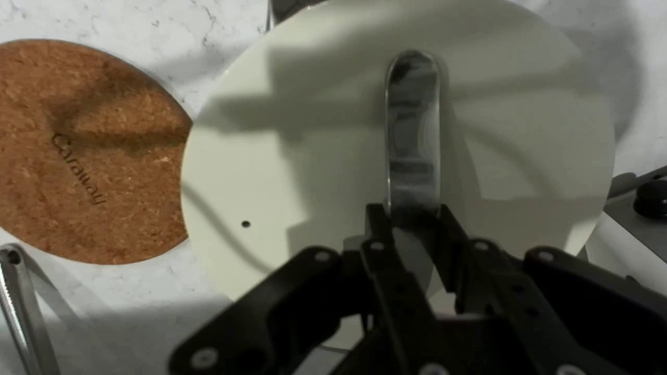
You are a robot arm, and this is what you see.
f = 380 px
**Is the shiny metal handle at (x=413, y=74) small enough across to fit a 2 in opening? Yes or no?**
Yes

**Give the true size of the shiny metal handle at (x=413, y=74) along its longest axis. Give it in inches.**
Roughly 2.5 in.

